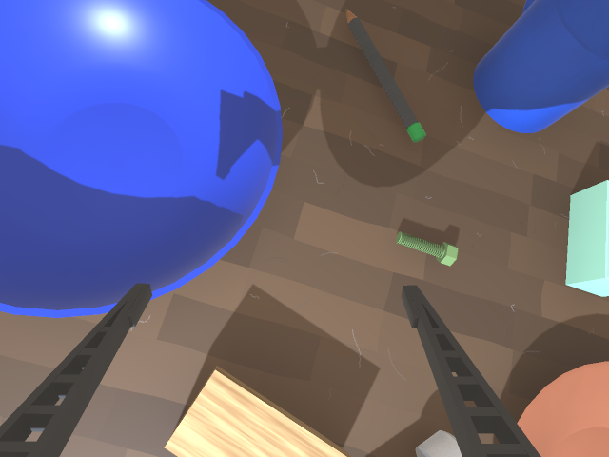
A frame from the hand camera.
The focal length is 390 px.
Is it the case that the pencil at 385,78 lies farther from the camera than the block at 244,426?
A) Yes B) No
A
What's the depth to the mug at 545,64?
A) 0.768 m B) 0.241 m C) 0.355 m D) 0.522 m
B
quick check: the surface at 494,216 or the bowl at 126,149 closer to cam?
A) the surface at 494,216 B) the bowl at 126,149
B
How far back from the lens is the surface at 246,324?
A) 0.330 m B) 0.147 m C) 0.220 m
C
